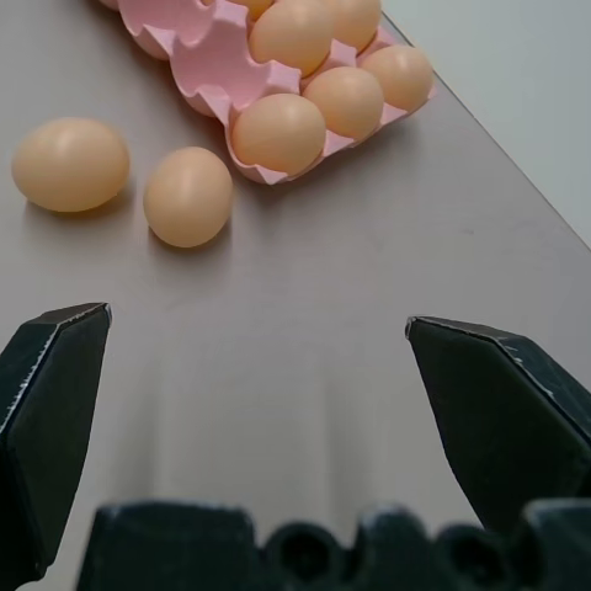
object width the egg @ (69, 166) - 5 cm.
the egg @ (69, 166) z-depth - 20 cm.
